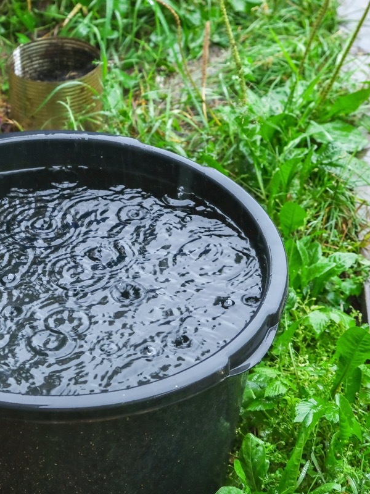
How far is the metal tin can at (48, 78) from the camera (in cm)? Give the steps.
Opposite edges: (8, 82), (102, 83)
Real size ≈ 18.0 cm
Size in the image = √((102 - 8)² + (83 - 82)²) = 94 px
Focal length ≈ 1630 px
Distance from the camera = focal length · real size / size in the image = 1630 · 18.0 / 94 = 312.1 cm
